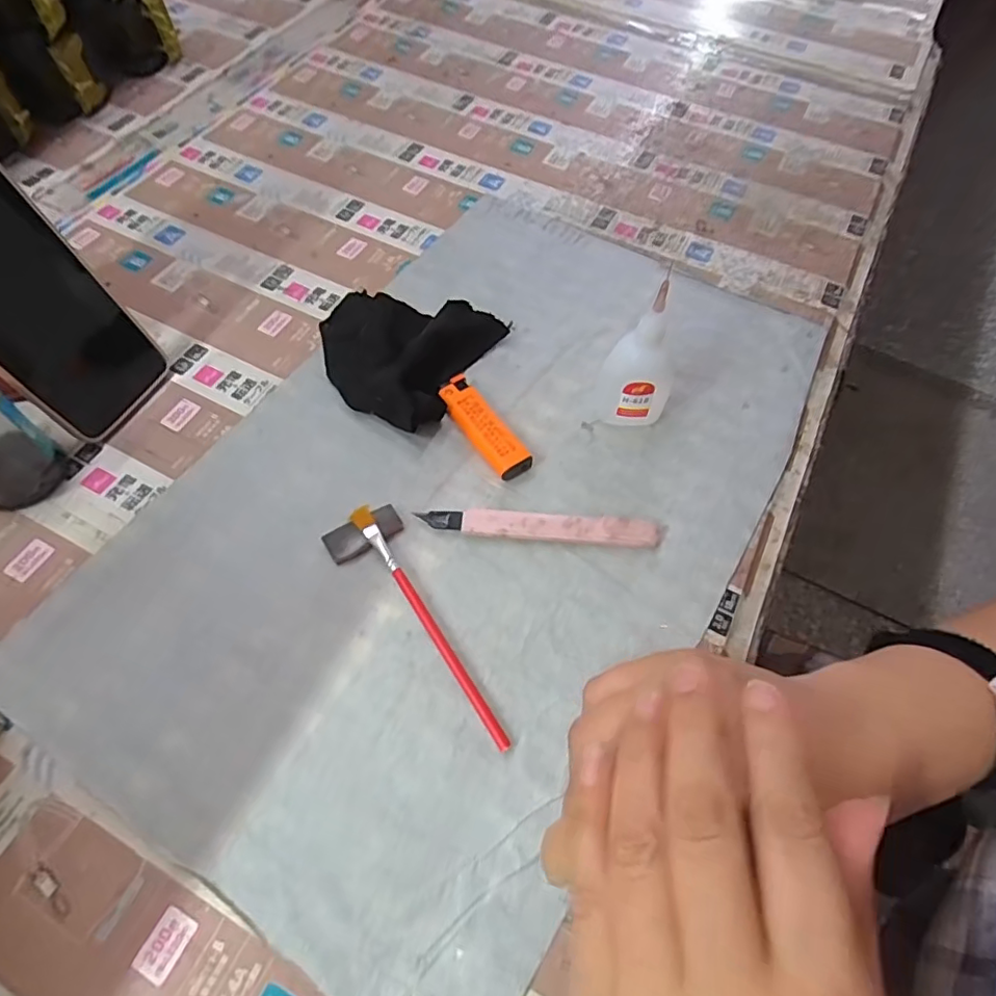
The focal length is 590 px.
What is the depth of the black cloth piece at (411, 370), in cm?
39.9
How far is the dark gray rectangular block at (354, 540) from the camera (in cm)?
33.6
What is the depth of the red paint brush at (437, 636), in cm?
31.1
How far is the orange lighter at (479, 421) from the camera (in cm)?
37.4
